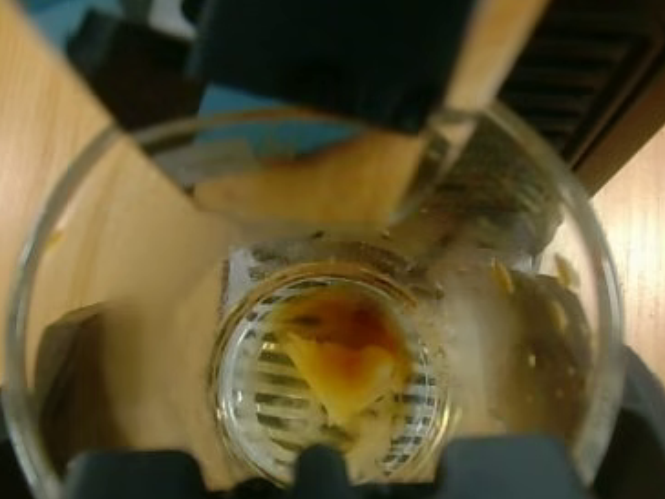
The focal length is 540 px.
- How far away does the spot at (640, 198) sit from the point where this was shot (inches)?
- It's roughly 7.0 inches from the lens.
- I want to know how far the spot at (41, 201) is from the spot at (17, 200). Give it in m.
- Roughly 0.009 meters.
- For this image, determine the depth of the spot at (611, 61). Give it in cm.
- The camera is 7.3 centimeters from the spot at (611, 61).
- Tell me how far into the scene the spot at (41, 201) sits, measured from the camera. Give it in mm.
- Roughly 194 millimeters from the viewpoint.
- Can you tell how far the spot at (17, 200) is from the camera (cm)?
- The spot at (17, 200) sits about 19.5 centimeters away.
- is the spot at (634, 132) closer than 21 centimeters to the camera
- yes
